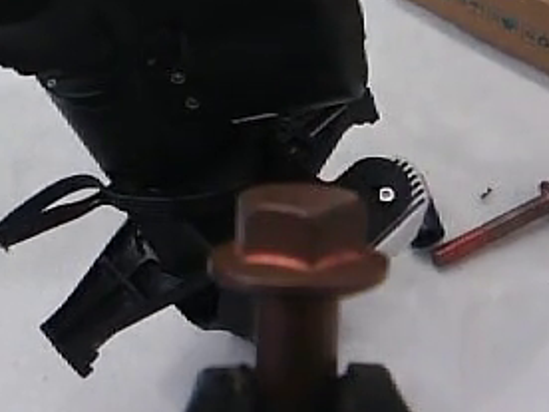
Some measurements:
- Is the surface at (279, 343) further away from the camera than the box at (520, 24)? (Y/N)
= N.
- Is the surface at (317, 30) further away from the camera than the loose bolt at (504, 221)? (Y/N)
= N.
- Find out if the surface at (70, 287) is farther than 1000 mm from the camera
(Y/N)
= N.
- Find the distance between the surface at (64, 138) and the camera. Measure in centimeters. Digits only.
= 52.7
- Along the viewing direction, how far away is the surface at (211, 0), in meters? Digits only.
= 0.263
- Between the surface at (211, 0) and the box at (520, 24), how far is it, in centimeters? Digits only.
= 28.1
